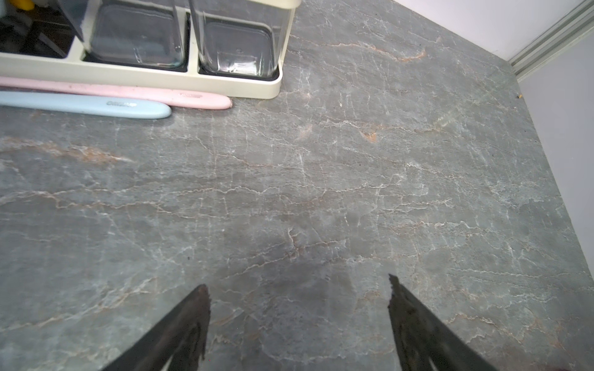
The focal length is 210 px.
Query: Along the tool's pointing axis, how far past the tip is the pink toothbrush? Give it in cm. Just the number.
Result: 12.2
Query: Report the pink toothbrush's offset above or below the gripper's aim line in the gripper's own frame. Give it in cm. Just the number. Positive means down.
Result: -6.7
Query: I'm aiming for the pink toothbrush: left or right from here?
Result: left
